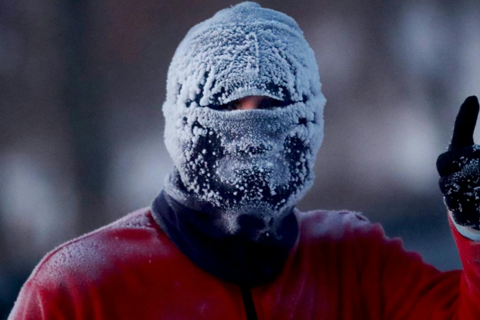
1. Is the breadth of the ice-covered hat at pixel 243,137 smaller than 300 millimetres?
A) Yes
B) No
A) Yes
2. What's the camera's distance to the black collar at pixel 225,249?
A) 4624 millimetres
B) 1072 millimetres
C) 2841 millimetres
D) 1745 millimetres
B) 1072 millimetres
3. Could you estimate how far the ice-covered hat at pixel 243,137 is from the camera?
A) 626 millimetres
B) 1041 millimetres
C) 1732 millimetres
B) 1041 millimetres
